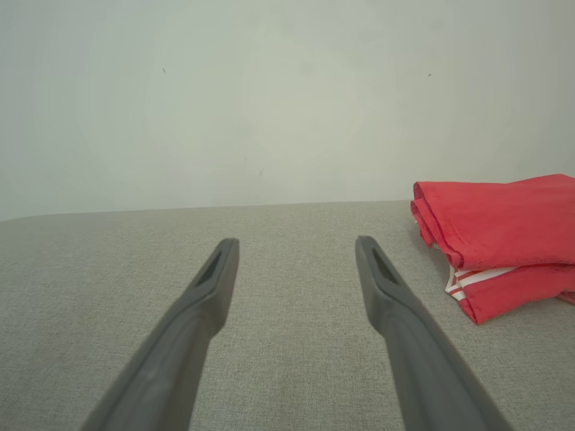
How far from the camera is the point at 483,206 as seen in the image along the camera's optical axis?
27.7 cm

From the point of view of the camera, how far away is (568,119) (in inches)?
20.83

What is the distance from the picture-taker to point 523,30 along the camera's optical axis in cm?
49.2

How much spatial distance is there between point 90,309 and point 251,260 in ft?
0.511

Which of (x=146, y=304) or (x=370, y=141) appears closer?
(x=146, y=304)

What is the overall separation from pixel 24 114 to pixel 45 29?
0.658 ft

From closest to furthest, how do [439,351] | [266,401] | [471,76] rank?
1. [439,351]
2. [266,401]
3. [471,76]

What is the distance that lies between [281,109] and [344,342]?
508mm

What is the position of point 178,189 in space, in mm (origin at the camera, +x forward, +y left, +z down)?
(722, 257, -60)

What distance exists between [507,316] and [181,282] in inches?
11.60

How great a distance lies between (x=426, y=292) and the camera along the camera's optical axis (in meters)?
0.248

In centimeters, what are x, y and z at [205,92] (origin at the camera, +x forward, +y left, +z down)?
(62.8, 16.5, -24.7)

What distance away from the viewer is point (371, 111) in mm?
587

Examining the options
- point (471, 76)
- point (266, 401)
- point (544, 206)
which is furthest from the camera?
point (471, 76)

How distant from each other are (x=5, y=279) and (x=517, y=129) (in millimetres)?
831

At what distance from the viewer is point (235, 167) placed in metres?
0.677

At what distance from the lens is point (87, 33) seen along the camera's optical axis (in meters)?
0.620

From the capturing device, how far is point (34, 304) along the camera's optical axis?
0.966ft

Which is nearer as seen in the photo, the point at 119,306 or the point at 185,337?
the point at 185,337

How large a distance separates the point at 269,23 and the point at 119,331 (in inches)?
21.81

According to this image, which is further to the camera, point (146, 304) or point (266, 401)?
point (146, 304)

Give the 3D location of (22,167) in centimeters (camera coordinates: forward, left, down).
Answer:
(76.7, 65.8, -11.9)

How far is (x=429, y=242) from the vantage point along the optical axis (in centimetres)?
28.4
